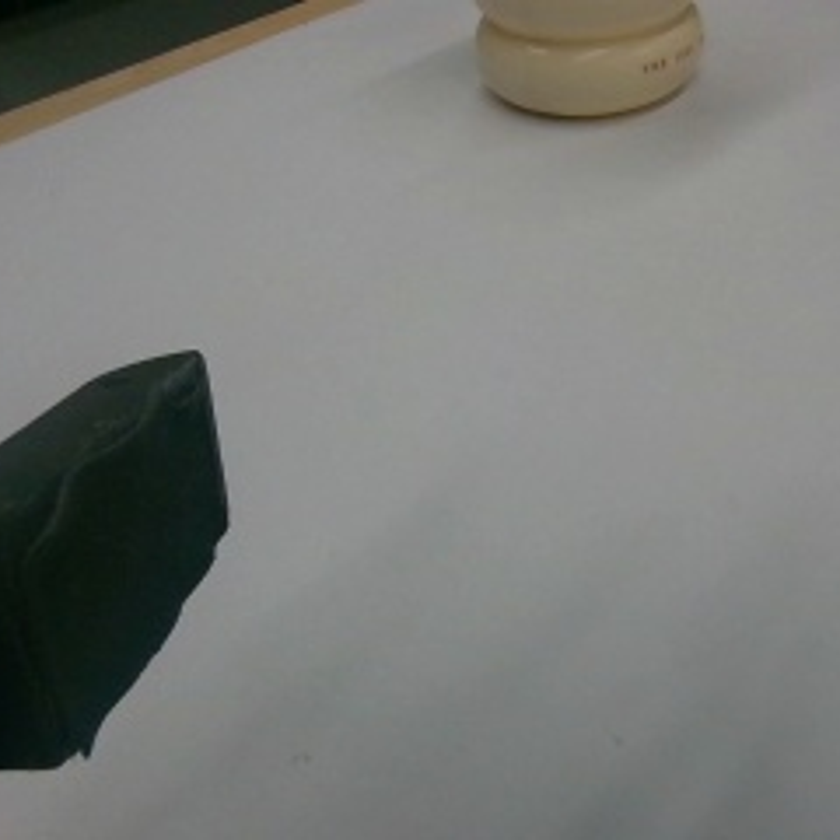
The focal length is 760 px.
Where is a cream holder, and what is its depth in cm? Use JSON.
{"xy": [575, 57], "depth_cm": 31.1}
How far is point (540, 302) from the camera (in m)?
0.249
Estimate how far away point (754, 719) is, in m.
0.150
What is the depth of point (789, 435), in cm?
20.1
